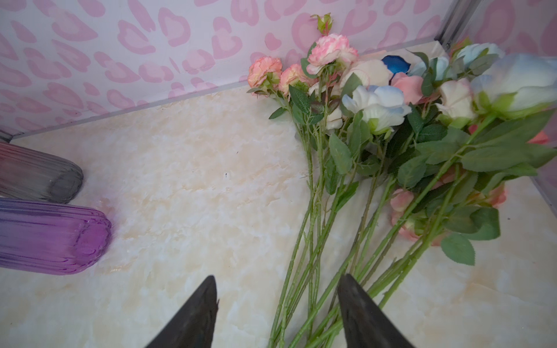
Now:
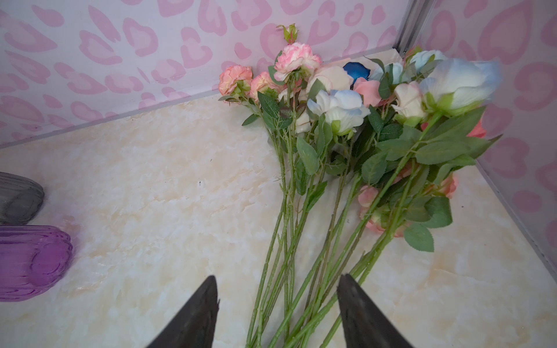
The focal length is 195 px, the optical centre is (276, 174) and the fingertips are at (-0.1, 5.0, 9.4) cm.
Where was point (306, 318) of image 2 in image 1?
[331, 320]
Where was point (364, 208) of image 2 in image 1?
[396, 212]
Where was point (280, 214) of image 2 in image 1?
[307, 212]
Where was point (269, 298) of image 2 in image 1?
[293, 296]
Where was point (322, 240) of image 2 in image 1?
[350, 242]
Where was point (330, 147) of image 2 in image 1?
[363, 146]
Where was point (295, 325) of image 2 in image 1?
[319, 325]
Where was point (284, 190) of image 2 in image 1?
[311, 188]
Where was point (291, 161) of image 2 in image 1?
[321, 158]
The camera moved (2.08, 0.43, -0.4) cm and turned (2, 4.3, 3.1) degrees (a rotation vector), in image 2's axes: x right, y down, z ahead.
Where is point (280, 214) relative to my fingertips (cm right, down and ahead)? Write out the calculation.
Same point in image 1: (307, 212)
Lens distortion: small
With the camera's turn undone = (307, 212) rotated by (-2, -4.3, -3.1) degrees = (295, 217)
Shift in x = 295 - 280 = 15 px
Pixels from centre = 295 - 276 = 19 px
Depth = (focal length * move right - pixels from centre * move ahead) / shift = (195 * 2.08 - 19 * (-0.4)) / 15 = (405.6 - (-7.6)) / 15 = 413.2 / 15 = 27.5 cm
Right of the camera: about 0.5 cm
Down from the camera: about 5.2 cm
Offset = (right, down, depth) - fingertips = (0.5, 5.2, 27.5) - (-0.1, 5.0, 9.4) = (0.6, 0.2, 18.1) cm
Between the fingers? no
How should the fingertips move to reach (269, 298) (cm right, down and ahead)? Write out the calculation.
Same point in image 1: (293, 296)
Lens distortion: small
With the camera's turn undone = (293, 296) rotated by (-2, -4.3, -3.1) degrees = (285, 304)
Shift in x = 285 - 269 = 16 px
Pixels from centre = 285 - 276 = 9 px
Depth = (focal length * move right - pixels from centre * move ahead) / shift = (195 * 2.08 - 9 * (-0.4)) / 16 = (405.6 - (-3.6)) / 16 = 409.2 / 16 = 25.6 cm
Right of the camera: about -0.9 cm
Down from the camera: about 15.2 cm
Offset = (right, down, depth) - fingertips = (-0.9, 15.2, 25.6) - (-0.1, 5.0, 9.4) = (-0.8, 10.2, 16.2) cm
Between the fingers? no
